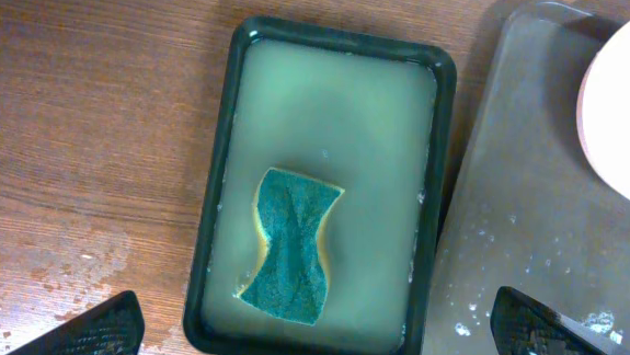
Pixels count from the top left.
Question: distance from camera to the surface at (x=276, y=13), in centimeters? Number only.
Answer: 33.7

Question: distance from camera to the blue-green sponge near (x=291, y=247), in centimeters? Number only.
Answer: 28.6

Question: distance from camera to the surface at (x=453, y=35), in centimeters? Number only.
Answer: 34.2

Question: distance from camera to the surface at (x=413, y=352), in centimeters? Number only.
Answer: 28.0

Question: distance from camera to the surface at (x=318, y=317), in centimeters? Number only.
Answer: 28.1

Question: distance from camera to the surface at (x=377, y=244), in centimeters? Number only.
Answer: 30.8

